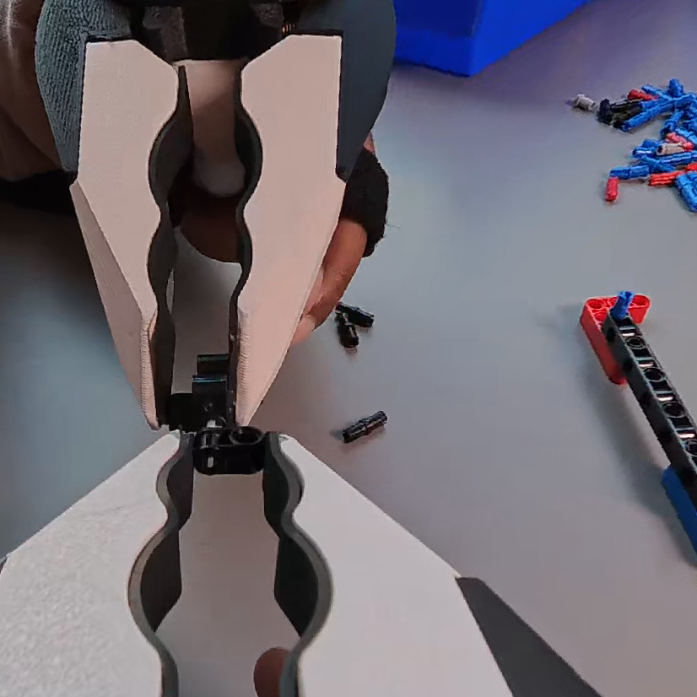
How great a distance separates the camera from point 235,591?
190 millimetres

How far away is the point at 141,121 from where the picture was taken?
182 millimetres

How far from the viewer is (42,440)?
23.3cm

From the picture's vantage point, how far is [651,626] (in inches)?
7.46

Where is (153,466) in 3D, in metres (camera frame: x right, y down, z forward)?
(-0.034, 0.021, 0.113)

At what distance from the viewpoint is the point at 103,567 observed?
3.39 inches

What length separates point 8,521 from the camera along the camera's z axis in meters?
0.20

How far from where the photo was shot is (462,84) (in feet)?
1.49

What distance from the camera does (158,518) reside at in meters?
0.10

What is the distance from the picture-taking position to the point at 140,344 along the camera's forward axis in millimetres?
158

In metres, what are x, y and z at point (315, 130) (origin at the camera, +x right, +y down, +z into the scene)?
(-0.011, -0.050, 0.184)
